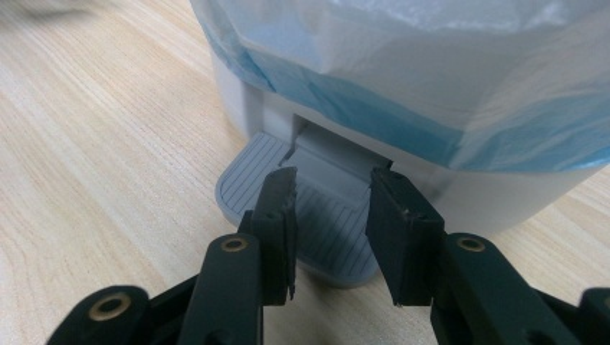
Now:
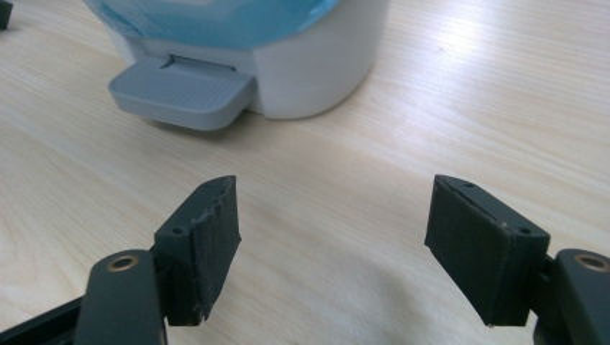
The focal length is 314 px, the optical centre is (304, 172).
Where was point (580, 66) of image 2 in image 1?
out of view
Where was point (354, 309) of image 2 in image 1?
out of view
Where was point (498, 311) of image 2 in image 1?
on the gripper
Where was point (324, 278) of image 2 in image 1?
out of view
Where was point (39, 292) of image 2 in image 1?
out of view
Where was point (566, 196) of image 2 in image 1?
out of view
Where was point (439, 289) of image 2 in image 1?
out of view
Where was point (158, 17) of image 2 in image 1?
[331, 95]
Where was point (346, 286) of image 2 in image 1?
out of view
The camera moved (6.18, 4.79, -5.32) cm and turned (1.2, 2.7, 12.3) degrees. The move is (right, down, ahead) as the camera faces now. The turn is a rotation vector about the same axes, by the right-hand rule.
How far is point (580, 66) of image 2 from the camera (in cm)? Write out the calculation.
Match in image 1: out of view, so can't triangulate
Depth ≈ 22.2 cm
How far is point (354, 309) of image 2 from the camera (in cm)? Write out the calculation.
Match in image 1: out of view, so can't triangulate
Depth ≈ 11.7 cm
